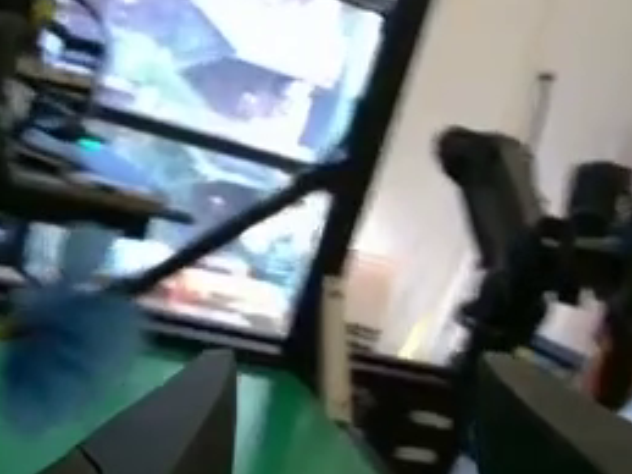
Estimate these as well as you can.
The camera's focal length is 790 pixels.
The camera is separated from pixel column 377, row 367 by 919 mm.
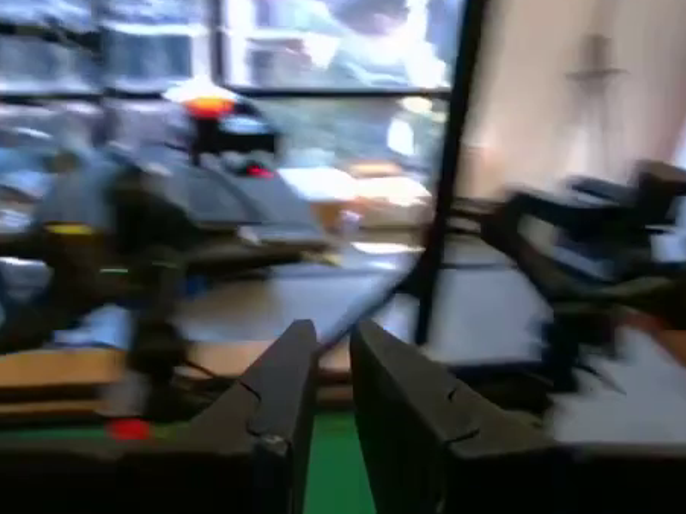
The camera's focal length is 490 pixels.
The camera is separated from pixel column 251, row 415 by 63 mm.
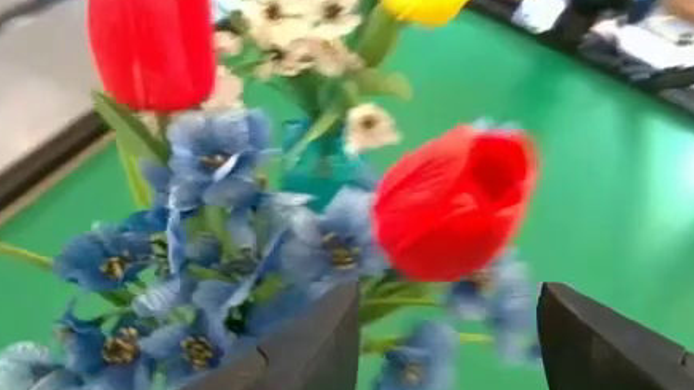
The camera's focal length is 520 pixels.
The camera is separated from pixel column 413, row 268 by 130 mm.
